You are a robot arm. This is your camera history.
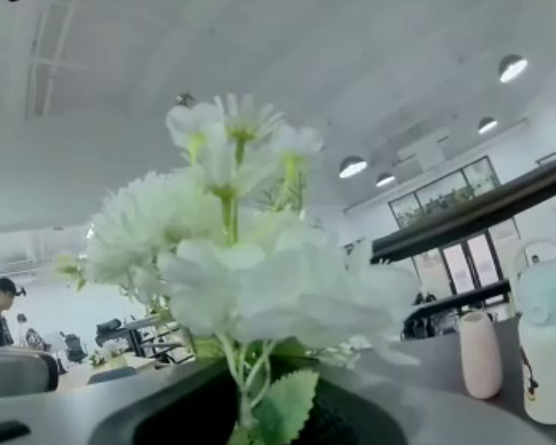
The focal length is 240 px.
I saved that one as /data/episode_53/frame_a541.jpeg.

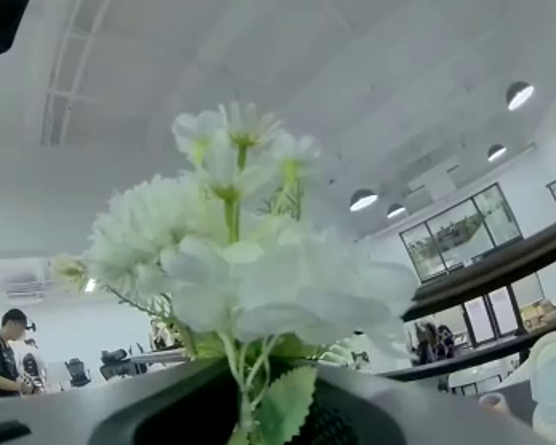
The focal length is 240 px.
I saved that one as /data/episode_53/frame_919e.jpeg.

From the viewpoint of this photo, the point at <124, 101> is 7 ft away.
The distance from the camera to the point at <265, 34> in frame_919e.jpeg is 7 ft.
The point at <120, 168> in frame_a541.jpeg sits 8 ft from the camera.
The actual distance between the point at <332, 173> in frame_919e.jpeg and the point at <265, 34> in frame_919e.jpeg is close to 11 ft.
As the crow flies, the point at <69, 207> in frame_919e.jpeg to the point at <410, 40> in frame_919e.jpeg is 16 ft.
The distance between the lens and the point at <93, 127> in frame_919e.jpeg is 7 ft.
